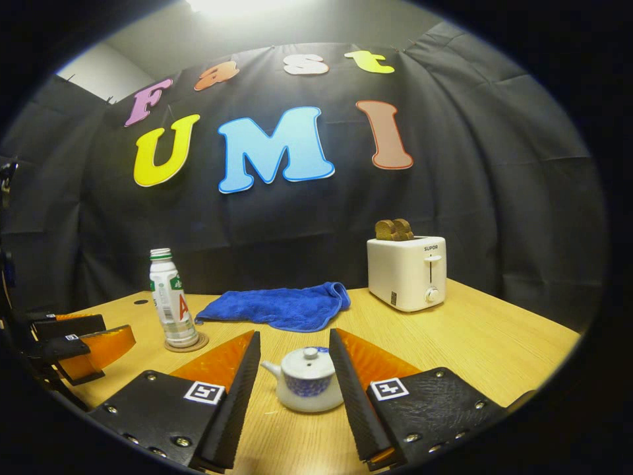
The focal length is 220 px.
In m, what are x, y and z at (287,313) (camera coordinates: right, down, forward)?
(-0.057, 0.178, 0.407)

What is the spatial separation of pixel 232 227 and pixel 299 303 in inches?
12.54

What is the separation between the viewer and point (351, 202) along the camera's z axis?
0.61m

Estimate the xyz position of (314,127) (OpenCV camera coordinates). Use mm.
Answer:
(8, -399, 598)

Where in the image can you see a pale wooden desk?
(490,343)

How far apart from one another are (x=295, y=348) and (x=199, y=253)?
465 millimetres

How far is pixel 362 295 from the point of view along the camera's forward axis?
0.54 meters

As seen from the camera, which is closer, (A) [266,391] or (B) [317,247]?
(A) [266,391]

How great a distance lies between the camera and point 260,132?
22.75 inches

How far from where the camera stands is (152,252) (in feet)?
0.81

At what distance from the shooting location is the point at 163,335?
0.30 m

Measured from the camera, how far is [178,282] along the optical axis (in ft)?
0.88

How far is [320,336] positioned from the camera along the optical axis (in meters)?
0.33

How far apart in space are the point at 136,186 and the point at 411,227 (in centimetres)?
97.1

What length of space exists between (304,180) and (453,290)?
53.1 cm

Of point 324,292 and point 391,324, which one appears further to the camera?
point 324,292

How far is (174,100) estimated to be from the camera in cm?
54.9

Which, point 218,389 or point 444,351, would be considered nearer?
point 218,389
